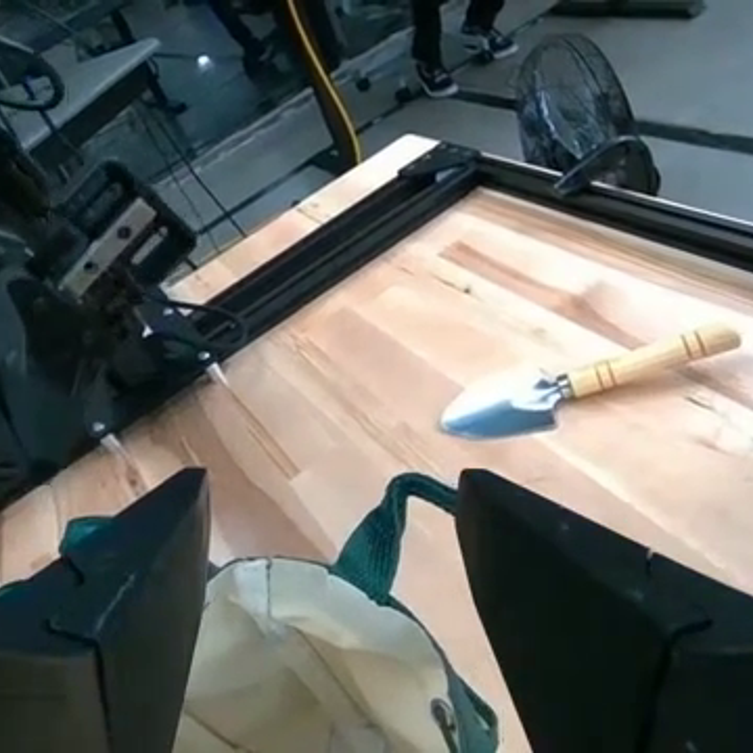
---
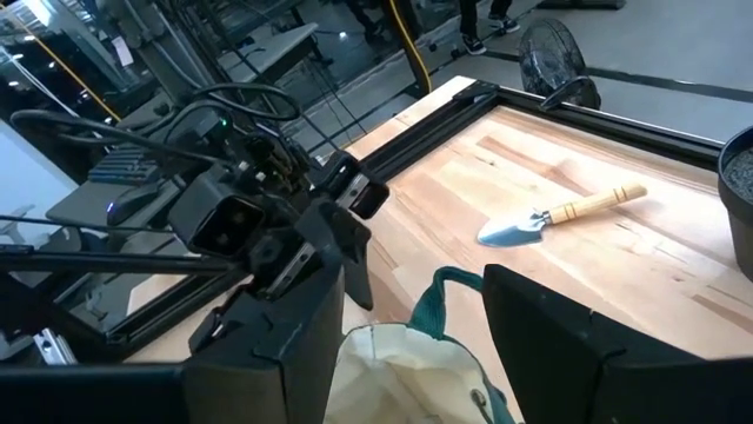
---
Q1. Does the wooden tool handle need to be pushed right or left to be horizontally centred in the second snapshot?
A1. Left

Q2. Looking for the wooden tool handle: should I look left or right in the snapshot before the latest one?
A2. Right

